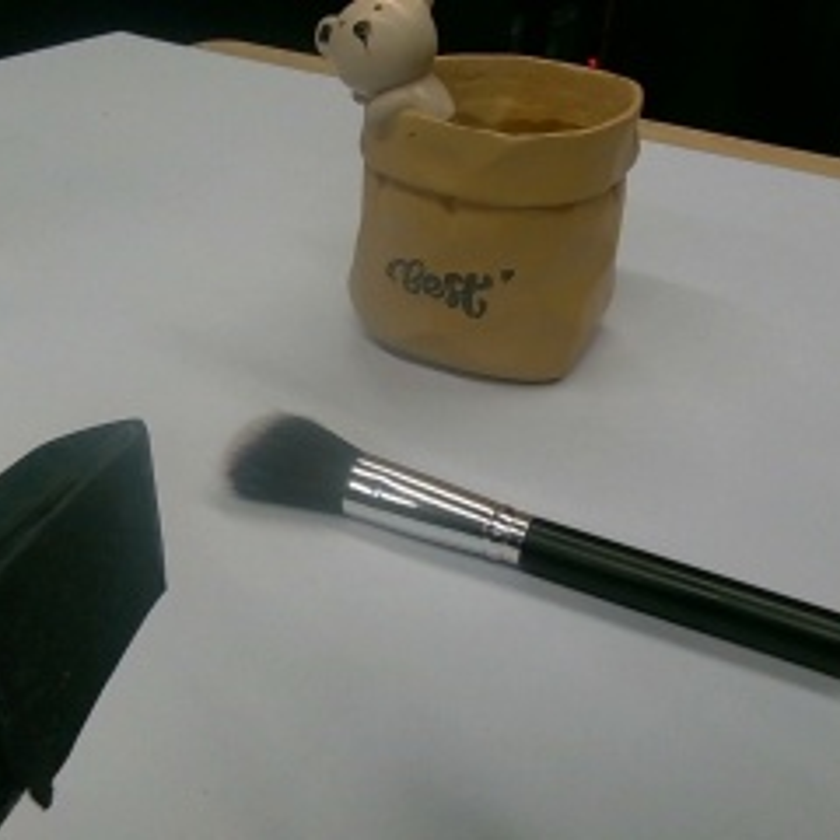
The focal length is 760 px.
Is the width of the tan cup above 3 cm? (Y/N)
=> Y
Using depth, how far is the makeup brush at (295, 467) from the tan cup at (491, 201)?
=> 8 cm
